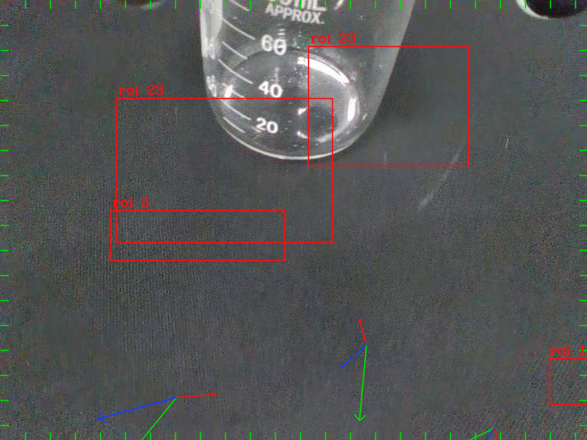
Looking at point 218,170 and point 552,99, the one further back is point 552,99.
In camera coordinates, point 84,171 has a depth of 6.3 in.
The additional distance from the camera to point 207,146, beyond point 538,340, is 1.2 in.
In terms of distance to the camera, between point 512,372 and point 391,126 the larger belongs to point 391,126.
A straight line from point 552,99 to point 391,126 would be 2.5 in long.
